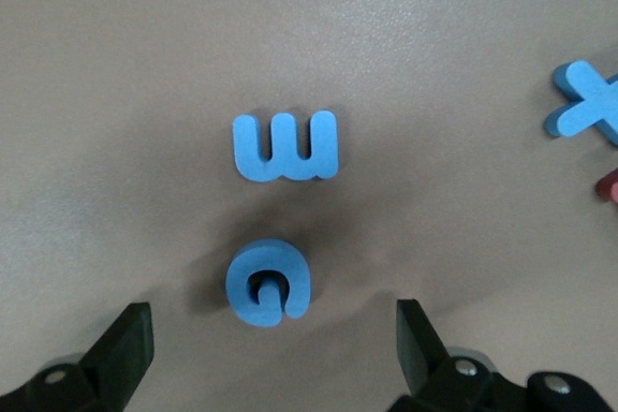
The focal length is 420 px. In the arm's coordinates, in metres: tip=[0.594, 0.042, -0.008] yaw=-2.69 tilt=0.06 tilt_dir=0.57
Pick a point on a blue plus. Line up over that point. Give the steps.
Blue plus: at (602, 105)
Where the gripper would land: (275, 307)
Gap right in the image ≈ 0.114 m
Gap up in the image ≈ 0.078 m
Image right, in the arm's axes = (cos(yaw), sin(yaw)) = (cos(-2.69), sin(-2.69)) = (-0.900, -0.436)
Image up, in the arm's axes = (-sin(yaw), cos(yaw)) = (0.436, -0.900)
Move = gap right × image right + gap up × image up = 0.114 × (-0.900, -0.436) + 0.078 × (0.436, -0.900) = (-0.069, -0.120) m
New position = tip + move = (0.594, 0.042) + (-0.069, -0.120) = (0.525, -0.078) m
Length of the move = √((-0.069)² + (-0.120)²) = 0.138 m
Already lined up (within 0.02 m)? 0.138 ≥ 0.02, so no
